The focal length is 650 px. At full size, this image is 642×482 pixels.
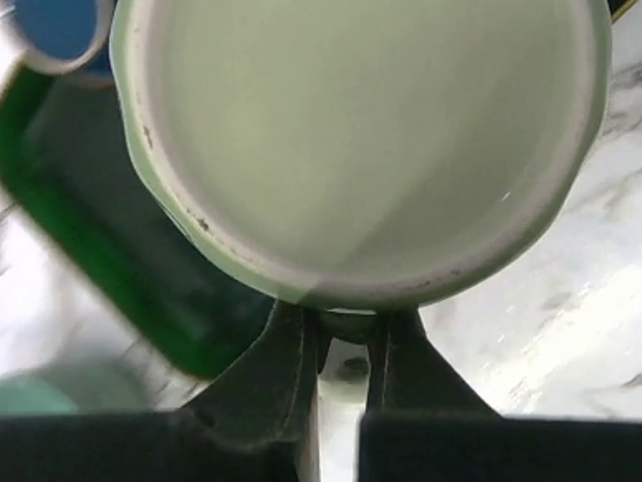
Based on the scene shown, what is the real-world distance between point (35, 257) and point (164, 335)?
9.9cm

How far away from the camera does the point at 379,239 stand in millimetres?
100

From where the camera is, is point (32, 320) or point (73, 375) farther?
point (32, 320)

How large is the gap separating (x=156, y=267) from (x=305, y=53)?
0.921 feet

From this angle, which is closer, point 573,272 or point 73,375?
point 573,272

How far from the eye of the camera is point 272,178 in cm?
10.0

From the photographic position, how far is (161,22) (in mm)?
96

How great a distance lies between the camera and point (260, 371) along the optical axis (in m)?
0.095

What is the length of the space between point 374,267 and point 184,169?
0.107 ft

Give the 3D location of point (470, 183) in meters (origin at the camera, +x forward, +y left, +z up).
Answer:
(0.096, -0.022, 0.009)

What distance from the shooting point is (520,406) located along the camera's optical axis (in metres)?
0.305

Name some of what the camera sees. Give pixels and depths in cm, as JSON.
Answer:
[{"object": "pale green mug", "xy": [363, 60], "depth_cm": 9.3}]

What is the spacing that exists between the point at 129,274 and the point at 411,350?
0.945 feet

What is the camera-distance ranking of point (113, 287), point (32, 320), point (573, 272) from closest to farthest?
point (573, 272) → point (113, 287) → point (32, 320)

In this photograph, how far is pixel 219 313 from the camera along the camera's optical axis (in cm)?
35.2

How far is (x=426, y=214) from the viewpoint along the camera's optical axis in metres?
0.098

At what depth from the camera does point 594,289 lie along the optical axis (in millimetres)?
272

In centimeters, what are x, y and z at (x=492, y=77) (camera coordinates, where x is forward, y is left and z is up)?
(9.2, -2.5, 2.4)
